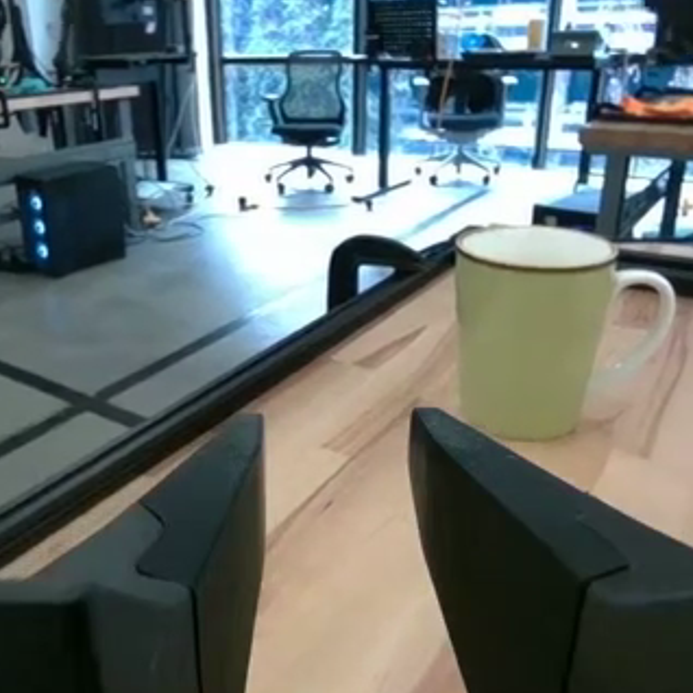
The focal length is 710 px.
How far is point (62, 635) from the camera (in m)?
0.035
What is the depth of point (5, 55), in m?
3.555
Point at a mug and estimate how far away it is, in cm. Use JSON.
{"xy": [539, 282], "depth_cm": 39.6}
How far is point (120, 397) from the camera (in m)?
2.260
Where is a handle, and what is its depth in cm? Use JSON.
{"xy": [617, 373], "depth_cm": 51.8}
